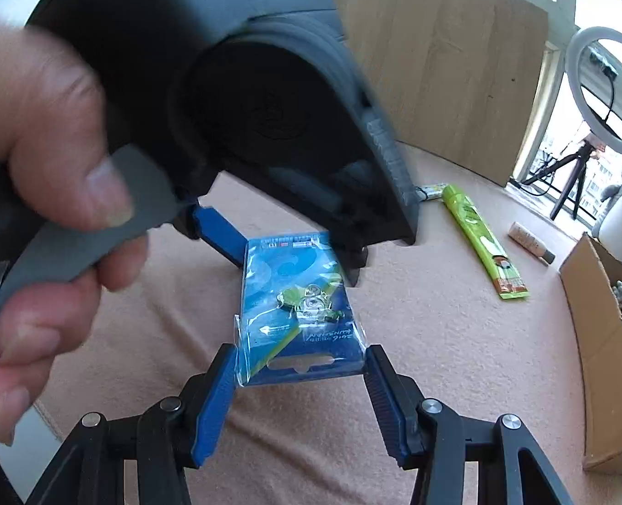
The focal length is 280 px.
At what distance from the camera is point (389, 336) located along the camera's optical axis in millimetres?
172

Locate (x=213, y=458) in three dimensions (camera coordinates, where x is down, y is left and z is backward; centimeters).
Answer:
(10.0, 4.7, -10.5)

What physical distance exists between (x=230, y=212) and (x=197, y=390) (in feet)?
0.640

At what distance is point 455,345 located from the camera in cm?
17.1

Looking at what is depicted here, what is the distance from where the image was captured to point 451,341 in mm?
173

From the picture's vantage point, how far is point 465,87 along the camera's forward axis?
0.391 meters

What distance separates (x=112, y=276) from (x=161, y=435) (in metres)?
0.045

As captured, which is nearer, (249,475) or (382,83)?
(249,475)

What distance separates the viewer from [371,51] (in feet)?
1.405

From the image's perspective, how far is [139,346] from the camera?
142 millimetres

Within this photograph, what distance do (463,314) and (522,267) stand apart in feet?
0.458

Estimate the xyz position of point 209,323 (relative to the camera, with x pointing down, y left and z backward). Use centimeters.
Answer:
(4.3, 6.3, -16.3)

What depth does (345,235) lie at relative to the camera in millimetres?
120

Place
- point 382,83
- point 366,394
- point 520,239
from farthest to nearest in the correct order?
point 382,83 → point 520,239 → point 366,394

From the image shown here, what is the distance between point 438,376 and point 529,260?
0.229 meters

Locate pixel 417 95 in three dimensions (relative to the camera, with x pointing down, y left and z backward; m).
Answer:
(-0.292, -0.195, -0.436)

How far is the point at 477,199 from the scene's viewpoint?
1.174 ft

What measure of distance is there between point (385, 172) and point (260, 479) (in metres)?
0.142

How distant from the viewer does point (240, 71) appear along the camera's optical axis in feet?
0.182

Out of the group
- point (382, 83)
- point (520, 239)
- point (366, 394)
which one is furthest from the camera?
point (382, 83)

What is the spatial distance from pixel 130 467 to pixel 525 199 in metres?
0.639

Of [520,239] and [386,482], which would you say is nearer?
[386,482]

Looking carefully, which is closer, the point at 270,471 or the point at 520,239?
the point at 270,471
